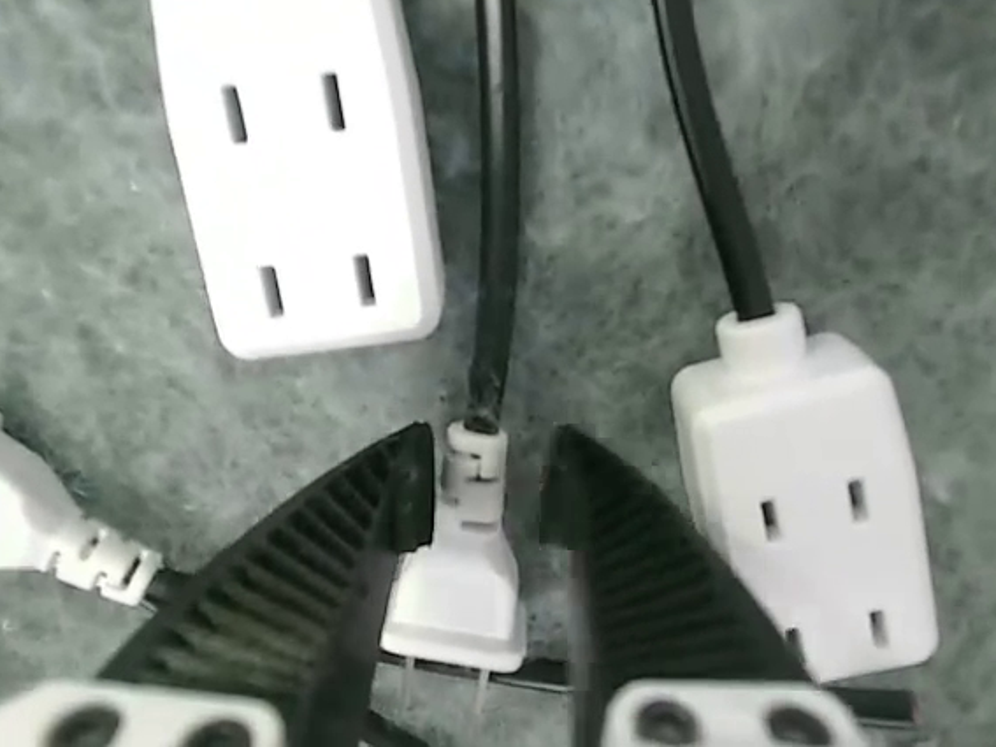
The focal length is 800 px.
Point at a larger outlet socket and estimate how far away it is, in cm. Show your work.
Pixel: (299, 141)
Endpoints: (173, 144), (421, 106)
Span in pixels = sqrt((421 - 173)^2 + (144 - 106)^2) = 251 px
True span: about 3.3 cm
Distance from the camera = focal length * true span / span in pixels = 800 * 3.3 / 251 = 10.5 cm
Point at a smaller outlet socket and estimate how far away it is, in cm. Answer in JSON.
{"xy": [808, 493], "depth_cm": 11.5}
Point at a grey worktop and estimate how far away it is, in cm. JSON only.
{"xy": [44, 203], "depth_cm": 12.6}
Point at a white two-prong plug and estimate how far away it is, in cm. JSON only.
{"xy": [452, 579], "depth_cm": 12.3}
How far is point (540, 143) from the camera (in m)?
0.118
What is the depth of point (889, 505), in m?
0.115
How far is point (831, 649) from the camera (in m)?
0.121
